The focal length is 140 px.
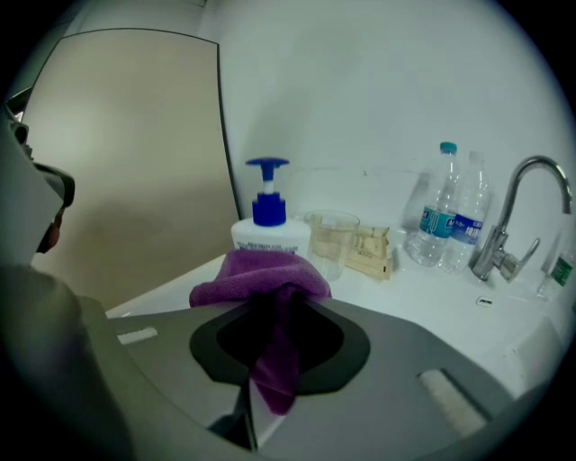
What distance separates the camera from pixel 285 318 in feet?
0.32

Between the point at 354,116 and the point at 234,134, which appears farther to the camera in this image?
the point at 234,134

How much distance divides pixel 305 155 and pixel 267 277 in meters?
0.36

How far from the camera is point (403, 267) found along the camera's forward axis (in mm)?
210

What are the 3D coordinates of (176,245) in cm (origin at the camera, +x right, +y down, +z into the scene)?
(-40.1, 6.2, 40.7)

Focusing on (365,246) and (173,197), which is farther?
(173,197)

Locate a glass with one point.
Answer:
(332,237)

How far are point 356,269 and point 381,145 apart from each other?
0.28 metres

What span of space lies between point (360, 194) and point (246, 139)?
457 millimetres

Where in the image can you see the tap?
(492,250)

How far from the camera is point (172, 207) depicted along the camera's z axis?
1.282 ft

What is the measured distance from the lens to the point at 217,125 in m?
0.47

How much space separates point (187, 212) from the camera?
432 mm

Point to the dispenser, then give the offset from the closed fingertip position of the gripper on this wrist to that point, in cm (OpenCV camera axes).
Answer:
(268, 237), offset (-0.9, -4.6, 0.5)

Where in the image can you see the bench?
[423, 289]

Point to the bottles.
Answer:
(440, 212)

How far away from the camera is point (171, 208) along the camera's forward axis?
38.8 cm

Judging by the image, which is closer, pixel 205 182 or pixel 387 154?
pixel 387 154

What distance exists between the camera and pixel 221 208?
530 mm

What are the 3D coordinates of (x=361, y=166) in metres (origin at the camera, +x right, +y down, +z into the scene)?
(0.174, -0.148, 0.285)

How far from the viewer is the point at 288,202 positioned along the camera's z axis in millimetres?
443

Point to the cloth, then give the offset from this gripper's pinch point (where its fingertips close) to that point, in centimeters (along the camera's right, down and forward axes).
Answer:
(262,275), offset (-1.2, -1.9, -1.2)

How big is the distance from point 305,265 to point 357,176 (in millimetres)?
292
